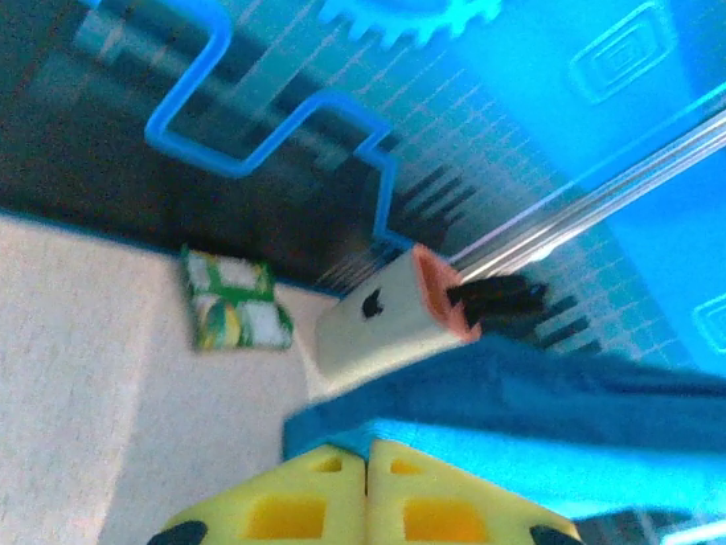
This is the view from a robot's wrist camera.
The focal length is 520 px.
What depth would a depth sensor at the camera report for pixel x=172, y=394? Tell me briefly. Pixel x=172, y=394 sits about 0.542 meters away.
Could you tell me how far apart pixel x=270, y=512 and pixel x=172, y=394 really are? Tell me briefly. Around 0.518 meters, point to point.
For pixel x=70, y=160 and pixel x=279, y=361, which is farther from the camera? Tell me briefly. That's pixel x=279, y=361.
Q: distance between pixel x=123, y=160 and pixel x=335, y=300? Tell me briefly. About 0.437 meters apart.
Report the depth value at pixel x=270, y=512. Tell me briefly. Around 0.070 meters.
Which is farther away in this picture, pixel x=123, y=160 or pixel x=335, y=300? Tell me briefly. Pixel x=335, y=300 is more distant.
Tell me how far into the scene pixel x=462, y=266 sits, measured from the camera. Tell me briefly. 0.955 meters.
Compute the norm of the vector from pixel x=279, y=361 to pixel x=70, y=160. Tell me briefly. Around 0.348 meters, point to point.
